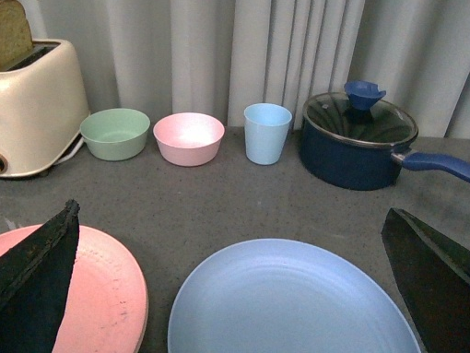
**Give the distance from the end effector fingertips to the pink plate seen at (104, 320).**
31.4 cm

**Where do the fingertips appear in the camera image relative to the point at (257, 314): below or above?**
Above

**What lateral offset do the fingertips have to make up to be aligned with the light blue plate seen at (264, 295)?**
Right: 6.2 cm

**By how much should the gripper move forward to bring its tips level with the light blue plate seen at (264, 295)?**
17.4 cm

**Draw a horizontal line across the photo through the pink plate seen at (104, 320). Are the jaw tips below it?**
No

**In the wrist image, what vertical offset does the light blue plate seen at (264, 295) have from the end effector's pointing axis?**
Down: 26.8 cm

